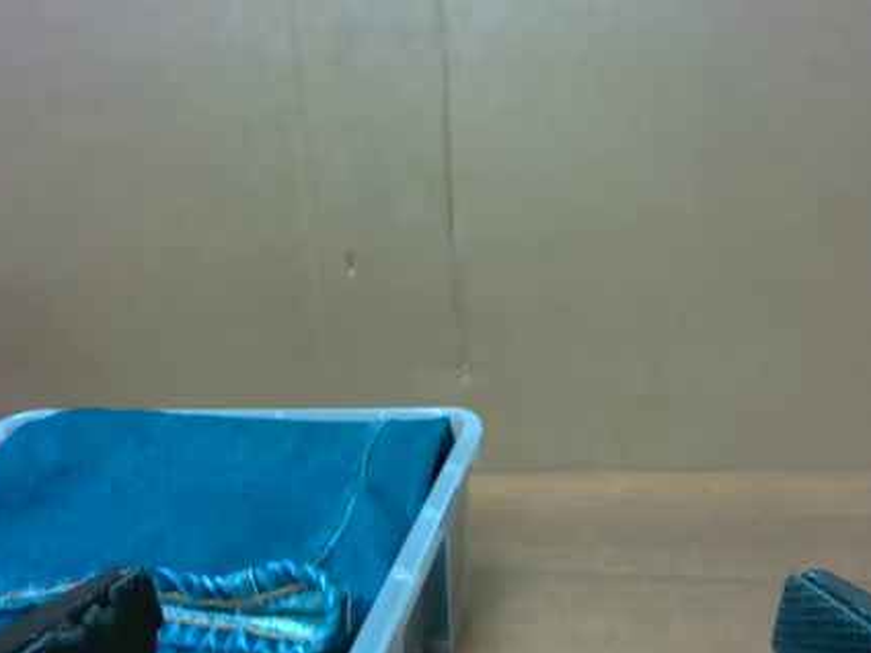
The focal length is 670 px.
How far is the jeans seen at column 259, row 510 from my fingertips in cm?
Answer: roughly 31.6cm
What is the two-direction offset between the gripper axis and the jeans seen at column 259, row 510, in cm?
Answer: left: 12.1cm; down: 16.3cm
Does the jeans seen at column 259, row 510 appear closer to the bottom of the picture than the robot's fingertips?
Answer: no
